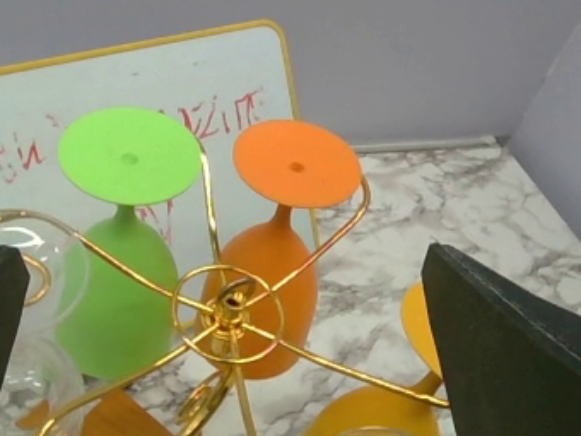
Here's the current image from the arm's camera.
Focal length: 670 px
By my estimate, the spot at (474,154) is 40.9 inches from the camera.
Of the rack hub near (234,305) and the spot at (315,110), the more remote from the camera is the spot at (315,110).
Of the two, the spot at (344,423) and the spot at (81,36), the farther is the spot at (81,36).
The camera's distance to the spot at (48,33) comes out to 26.8 inches.
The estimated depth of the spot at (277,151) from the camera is 15.2 inches.
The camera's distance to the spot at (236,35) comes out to 25.8 inches.
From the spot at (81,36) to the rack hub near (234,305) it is 19.0 inches.
